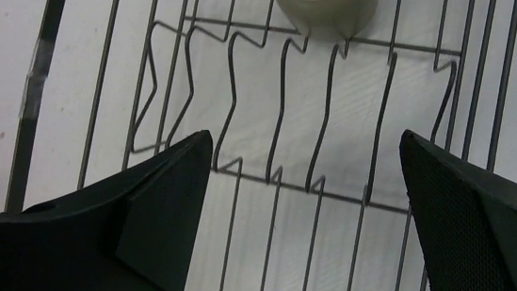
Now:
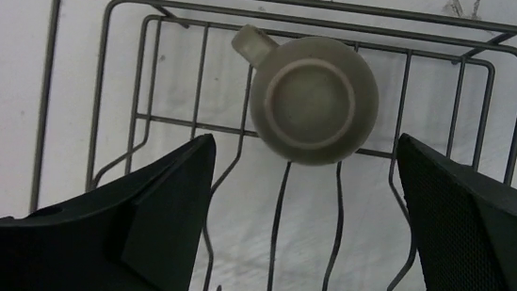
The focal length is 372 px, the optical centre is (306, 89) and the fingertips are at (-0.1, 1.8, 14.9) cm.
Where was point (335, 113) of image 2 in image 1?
out of view
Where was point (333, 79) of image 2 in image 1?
out of view
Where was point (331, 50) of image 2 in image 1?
out of view
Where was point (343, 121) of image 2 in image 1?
out of view
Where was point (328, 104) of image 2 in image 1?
out of view
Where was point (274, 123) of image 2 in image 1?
out of view
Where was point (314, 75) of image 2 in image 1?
out of view
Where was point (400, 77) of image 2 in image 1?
out of view
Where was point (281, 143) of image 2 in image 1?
[294, 1]
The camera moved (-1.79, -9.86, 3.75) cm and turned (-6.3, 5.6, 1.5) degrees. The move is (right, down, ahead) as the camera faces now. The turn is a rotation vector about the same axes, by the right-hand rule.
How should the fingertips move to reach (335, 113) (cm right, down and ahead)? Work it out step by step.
Match in image 1: out of view, so can't triangulate
Estimated depth: about 16.2 cm
Right of the camera = (x - centre x) * depth / focal length = (335 - 306) * 16.2 / 372 = 1.3 cm
Down from the camera = (y - centre y) * depth / focal length = (113 - 89) * 16.2 / 372 = 1.0 cm
Offset = (right, down, depth) - fingertips = (1.3, 1.0, 16.2) - (-0.1, 1.8, 14.9) = (1.4, -0.8, 1.3) cm
Between the fingers? maybe
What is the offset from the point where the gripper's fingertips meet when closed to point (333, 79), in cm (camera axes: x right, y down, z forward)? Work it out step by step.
Match in image 1: out of view, so can't triangulate
Estimated depth: about 16.1 cm
Right of the camera = (x - centre x) * depth / focal length = (333 - 306) * 16.1 / 372 = 1.2 cm
Down from the camera = (y - centre y) * depth / focal length = (79 - 89) * 16.1 / 372 = -0.4 cm
Offset = (right, down, depth) - fingertips = (1.2, -0.4, 16.1) - (-0.1, 1.8, 14.9) = (1.3, -2.2, 1.2) cm
Between the fingers? no
